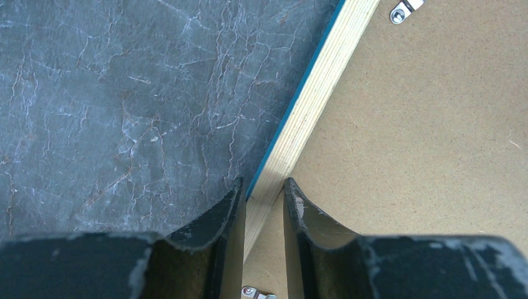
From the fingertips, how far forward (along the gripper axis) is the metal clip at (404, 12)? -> 5.6 cm
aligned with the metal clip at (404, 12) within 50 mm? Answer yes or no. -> no
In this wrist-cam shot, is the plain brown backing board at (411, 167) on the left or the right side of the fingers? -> right
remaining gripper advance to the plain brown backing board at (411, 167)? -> 0.7 cm
